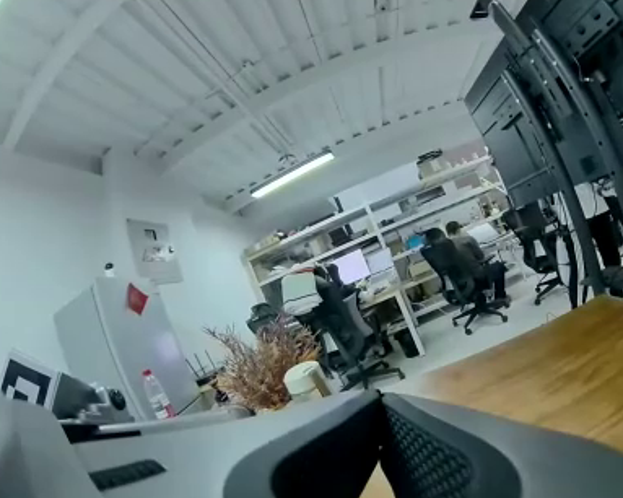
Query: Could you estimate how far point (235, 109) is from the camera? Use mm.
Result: The depth is 2187mm.
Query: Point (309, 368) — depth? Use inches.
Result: Roughly 14.8in from the viewpoint.
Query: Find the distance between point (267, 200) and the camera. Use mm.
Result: Roughly 3863mm.
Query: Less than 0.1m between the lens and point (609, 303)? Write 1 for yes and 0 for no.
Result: 0
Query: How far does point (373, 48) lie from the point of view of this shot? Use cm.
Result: Its depth is about 180.4cm.
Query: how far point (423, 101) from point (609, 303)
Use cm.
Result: Approximately 321.8cm.
